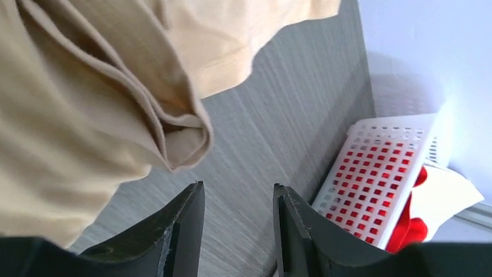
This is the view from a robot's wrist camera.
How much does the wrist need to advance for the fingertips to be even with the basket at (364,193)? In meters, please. Only counting the approach direction, the basket at (364,193) is forward of the fingertip plane by 0.116m.
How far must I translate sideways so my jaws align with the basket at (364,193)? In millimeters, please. Relative to the jaws, the side-to-side position of the basket at (364,193) is 131mm to the right.
